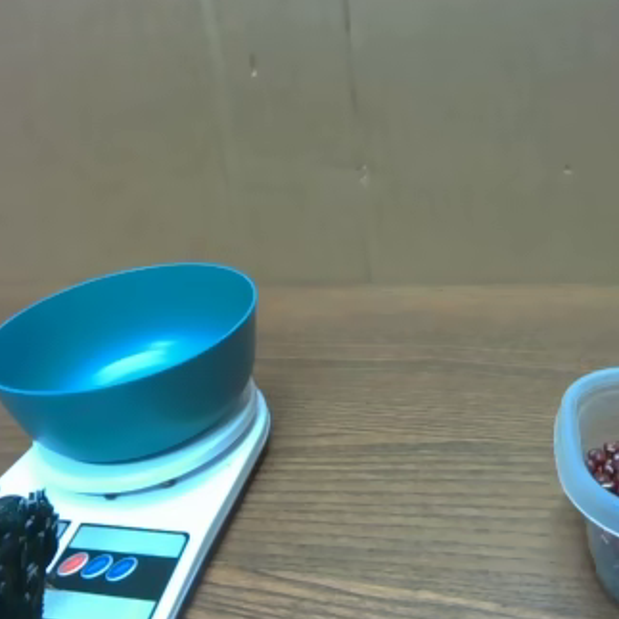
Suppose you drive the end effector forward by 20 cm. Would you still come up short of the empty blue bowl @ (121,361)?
yes
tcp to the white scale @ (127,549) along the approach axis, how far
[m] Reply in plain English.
For the fingertips to be even with the white scale @ (127,549), the arm must advance 0.17 m.
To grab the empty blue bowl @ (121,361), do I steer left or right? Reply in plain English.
To line up with the empty blue bowl @ (121,361), the gripper must shift left.
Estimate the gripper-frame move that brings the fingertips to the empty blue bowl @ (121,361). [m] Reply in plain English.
Measured from the fingertips in the gripper frame, the empty blue bowl @ (121,361) lies 0.18 m to the left, 0.16 m down and 0.32 m forward.
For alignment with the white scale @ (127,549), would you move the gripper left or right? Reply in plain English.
The white scale @ (127,549) is positioned to the gripper's left.
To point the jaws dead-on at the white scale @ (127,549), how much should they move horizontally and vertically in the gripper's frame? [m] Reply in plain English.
In the tool frame, pointing the fingers straight at the white scale @ (127,549) calls for a shift of 0.12 m to the left and 0.18 m down.
